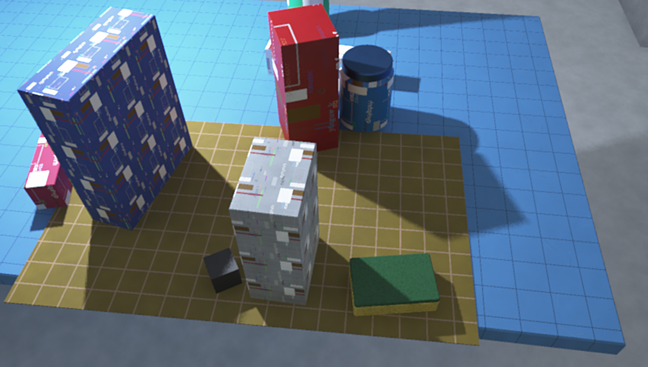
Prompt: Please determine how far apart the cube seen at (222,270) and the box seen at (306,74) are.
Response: 25.8 centimetres

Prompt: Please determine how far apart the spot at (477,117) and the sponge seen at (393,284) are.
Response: 34.7 centimetres

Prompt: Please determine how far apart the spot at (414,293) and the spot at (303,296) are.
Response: 12.2 centimetres

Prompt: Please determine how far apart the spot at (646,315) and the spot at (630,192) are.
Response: 40.0 centimetres

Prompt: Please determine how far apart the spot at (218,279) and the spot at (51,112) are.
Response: 24.6 centimetres

